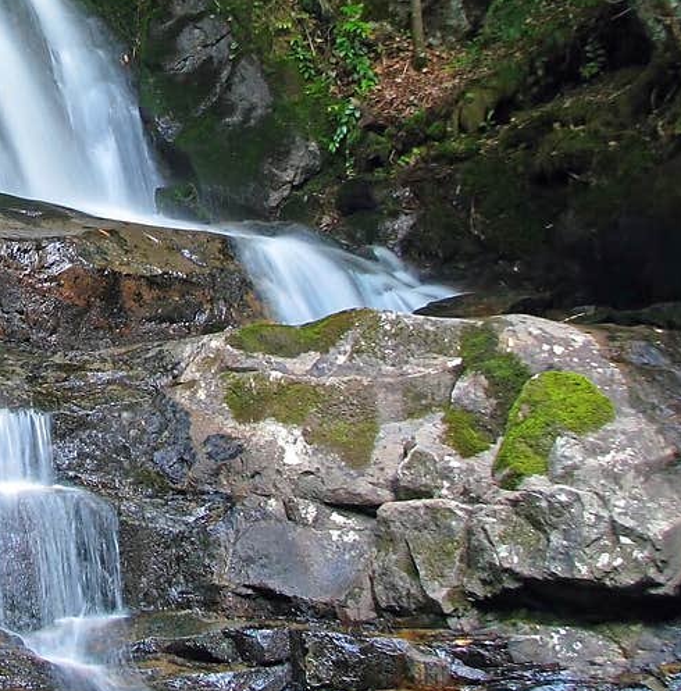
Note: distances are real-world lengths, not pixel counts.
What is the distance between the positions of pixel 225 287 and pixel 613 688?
4.30 meters

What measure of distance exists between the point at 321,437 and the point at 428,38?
7.63 meters

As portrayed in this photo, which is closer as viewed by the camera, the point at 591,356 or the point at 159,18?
the point at 591,356

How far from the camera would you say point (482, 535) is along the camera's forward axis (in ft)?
20.6

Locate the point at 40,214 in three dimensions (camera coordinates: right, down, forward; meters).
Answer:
(-2.20, -0.96, 8.97)

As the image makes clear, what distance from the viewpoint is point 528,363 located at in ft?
23.1

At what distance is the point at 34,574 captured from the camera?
5.95m

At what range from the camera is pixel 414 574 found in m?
6.33

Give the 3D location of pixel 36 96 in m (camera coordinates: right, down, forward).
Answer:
(-2.91, -2.39, 11.68)

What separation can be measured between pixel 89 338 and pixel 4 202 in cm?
170

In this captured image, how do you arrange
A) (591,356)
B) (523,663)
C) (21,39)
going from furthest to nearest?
(21,39), (591,356), (523,663)

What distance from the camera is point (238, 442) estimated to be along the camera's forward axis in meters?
6.90

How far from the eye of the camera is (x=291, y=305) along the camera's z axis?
375 inches

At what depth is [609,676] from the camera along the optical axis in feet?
19.4

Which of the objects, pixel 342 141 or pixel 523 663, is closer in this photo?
pixel 523 663

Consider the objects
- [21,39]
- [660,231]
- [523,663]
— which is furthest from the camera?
[21,39]

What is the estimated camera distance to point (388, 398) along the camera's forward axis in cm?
708

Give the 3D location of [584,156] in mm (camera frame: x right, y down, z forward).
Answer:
(1990, -1550, 10292)

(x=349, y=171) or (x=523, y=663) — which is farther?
(x=349, y=171)

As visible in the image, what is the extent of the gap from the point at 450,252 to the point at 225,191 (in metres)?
2.33

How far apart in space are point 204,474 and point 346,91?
6.84 meters

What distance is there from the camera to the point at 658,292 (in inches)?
391

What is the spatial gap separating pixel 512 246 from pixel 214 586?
17.8 feet
